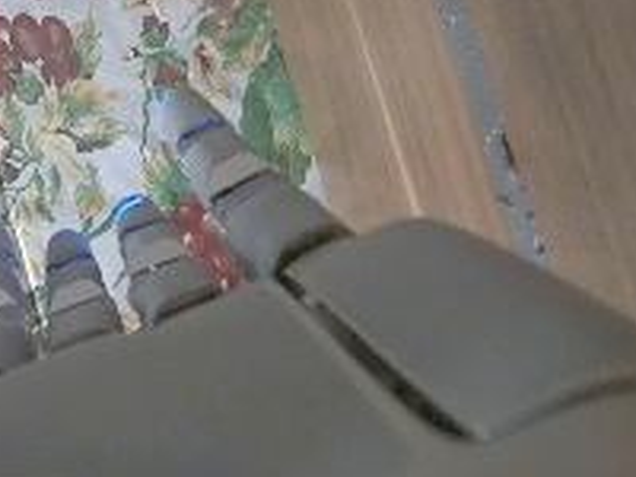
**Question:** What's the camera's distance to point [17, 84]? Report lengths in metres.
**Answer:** I'd say 0.472 metres.

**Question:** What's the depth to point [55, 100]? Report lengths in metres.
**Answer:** Estimated at 0.481 metres.

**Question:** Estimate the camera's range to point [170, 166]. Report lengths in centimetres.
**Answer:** That's 50.6 centimetres.

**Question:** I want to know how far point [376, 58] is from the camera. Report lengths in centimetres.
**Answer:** I'd estimate 35.6 centimetres.

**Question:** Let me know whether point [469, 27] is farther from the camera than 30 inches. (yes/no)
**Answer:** No

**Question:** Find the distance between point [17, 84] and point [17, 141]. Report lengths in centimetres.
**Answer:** Somewhere around 3.9 centimetres.

